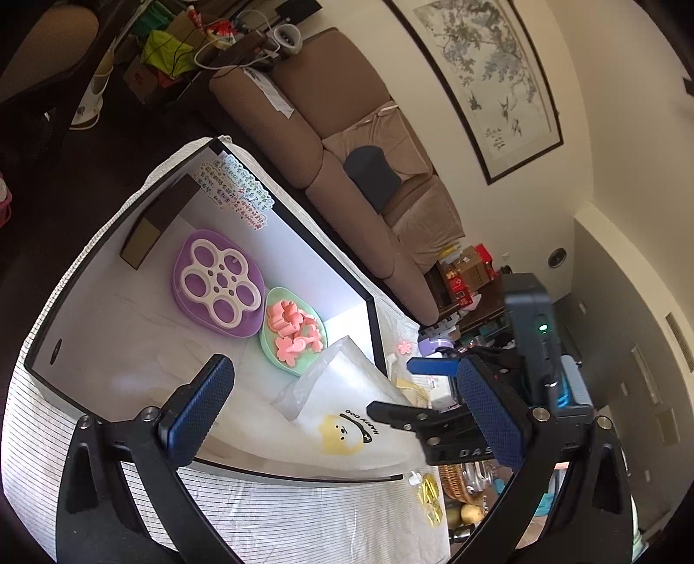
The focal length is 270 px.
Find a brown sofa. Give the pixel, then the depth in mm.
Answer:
(347,130), 1321 mm

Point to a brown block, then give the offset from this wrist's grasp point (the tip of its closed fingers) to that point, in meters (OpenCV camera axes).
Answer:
(156, 226), offset (-0.162, -0.081, 0.056)

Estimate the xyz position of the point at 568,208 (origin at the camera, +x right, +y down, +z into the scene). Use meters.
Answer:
(2.456, -0.784, 2.107)

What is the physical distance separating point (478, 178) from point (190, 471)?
2362 mm

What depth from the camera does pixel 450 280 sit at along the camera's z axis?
2.310 meters

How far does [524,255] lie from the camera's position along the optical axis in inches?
100.28

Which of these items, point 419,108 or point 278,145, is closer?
point 278,145

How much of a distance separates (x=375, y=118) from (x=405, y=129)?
0.708 feet

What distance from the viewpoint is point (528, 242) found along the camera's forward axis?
2426mm

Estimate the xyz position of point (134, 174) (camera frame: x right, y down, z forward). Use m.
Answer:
(-0.702, -0.353, 0.636)

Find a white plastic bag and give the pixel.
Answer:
(347, 417)

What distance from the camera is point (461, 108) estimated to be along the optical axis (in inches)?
59.10

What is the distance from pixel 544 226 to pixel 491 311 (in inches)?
44.23

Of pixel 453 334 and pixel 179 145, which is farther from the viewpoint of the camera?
pixel 453 334

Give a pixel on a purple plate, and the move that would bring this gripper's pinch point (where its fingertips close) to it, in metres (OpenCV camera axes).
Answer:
[217,282], offset (-0.147, -0.032, 0.156)

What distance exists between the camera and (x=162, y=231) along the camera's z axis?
0.190m

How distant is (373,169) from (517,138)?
1.388 meters

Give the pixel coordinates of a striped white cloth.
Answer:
(304,521)

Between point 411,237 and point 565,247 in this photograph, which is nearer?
point 411,237

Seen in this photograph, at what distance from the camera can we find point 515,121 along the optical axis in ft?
5.008

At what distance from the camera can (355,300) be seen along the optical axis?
423 millimetres

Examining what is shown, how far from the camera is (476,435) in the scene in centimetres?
12.1
